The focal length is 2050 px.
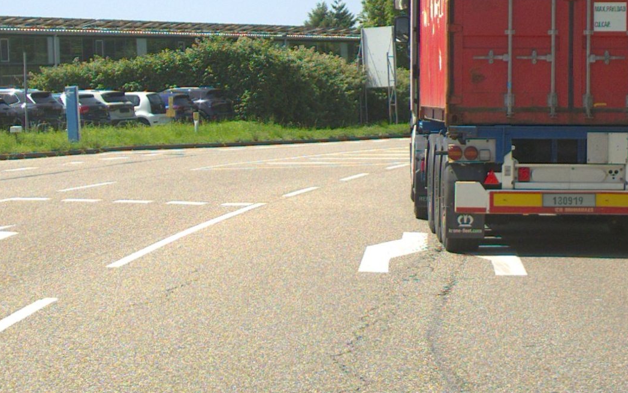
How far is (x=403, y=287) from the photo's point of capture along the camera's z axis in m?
17.4

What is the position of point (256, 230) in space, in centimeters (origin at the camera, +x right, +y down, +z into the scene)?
(-67, 39, 2386)

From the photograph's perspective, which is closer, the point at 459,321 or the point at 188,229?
the point at 459,321

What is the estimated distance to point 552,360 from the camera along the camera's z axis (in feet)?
40.9

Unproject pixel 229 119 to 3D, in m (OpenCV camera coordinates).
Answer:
(-2.87, -2.59, 69.68)

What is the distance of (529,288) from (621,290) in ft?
2.51

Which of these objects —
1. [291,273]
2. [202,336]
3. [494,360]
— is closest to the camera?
[494,360]

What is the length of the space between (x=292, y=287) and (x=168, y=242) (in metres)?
4.88

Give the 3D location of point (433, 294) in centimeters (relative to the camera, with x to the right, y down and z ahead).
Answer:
(97, 80, 1685)

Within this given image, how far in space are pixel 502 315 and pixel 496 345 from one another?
1.92 metres

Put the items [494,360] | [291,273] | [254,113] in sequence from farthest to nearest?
[254,113] → [291,273] → [494,360]

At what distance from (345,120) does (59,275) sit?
58.3m

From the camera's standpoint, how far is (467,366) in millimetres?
12160

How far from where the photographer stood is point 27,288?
16.5 metres

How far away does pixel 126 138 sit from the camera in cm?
5418

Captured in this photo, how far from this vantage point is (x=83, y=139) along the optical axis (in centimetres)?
5424

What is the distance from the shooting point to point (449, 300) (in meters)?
16.3

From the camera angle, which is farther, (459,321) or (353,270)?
(353,270)

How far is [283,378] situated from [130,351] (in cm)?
147

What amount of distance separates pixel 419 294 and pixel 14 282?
3360 millimetres

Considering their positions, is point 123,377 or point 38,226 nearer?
point 123,377

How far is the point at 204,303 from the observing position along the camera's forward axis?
15567 millimetres

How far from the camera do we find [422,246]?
21.9 m
